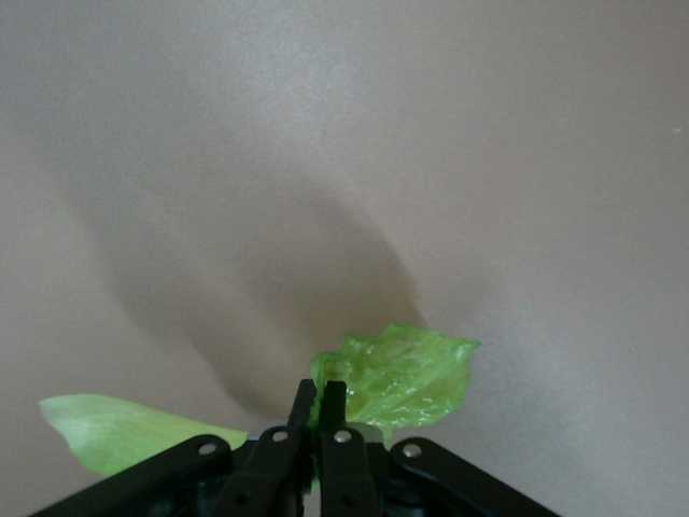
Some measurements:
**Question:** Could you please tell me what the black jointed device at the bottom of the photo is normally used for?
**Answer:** Grasping and holding things

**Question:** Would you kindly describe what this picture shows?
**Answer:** A black gripper is holding a piece of leafy green, which looks like lettuce, above a plain greyish-beige surface with soft shadows on it.

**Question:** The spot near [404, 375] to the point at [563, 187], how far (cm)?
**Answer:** Just about 13 centimetres.

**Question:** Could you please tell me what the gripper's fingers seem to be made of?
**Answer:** They seem to be made of black plastic or metal, with silver-coloured metal screws or pins.

